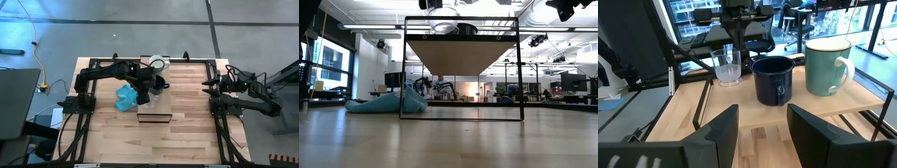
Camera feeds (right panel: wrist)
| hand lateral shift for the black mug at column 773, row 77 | right 0.038 m |
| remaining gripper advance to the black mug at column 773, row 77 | 0.201 m |
